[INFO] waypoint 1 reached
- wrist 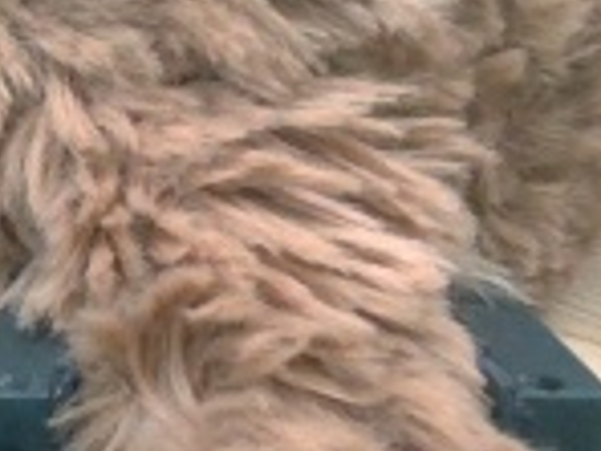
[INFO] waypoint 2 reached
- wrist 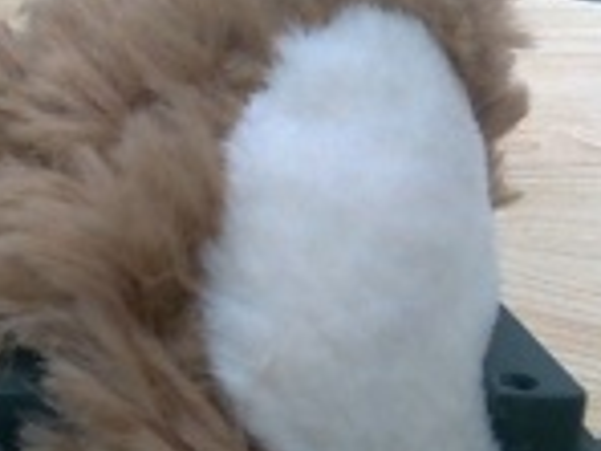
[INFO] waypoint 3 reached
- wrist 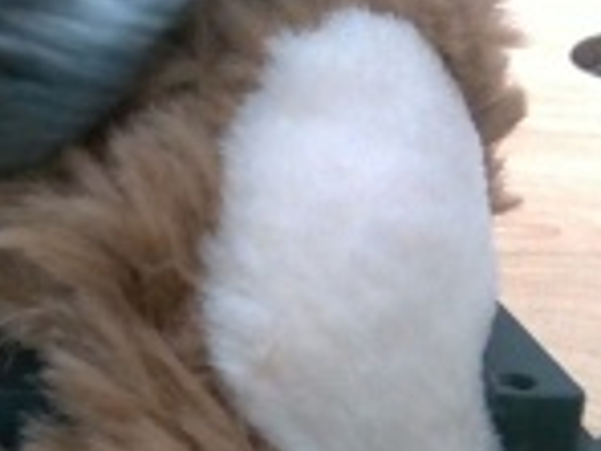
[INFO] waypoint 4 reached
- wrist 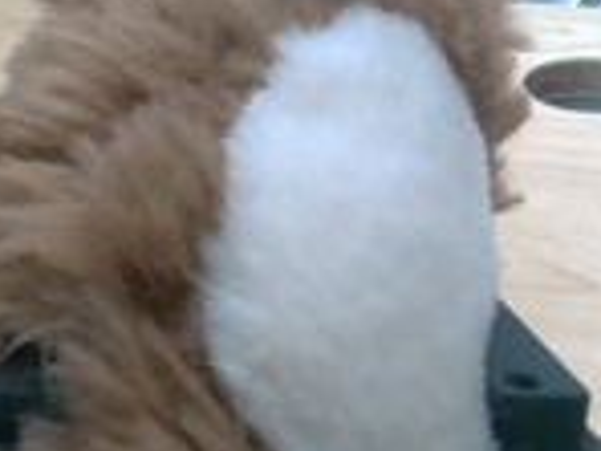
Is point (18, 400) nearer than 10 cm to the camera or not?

yes

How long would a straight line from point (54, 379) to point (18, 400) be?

around 0.4 cm

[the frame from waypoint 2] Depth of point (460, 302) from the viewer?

around 8.0 cm

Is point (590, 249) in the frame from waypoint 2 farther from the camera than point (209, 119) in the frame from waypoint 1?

yes

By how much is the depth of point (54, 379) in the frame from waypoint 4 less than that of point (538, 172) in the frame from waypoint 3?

23.5 cm

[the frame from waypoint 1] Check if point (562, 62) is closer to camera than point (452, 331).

no

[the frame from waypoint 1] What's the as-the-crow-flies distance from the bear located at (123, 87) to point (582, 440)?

around 5.0 cm

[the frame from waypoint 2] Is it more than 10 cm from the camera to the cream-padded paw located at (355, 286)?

no

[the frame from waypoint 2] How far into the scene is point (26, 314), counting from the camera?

around 7.5 cm

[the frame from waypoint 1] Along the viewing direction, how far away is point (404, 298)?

around 7.7 cm

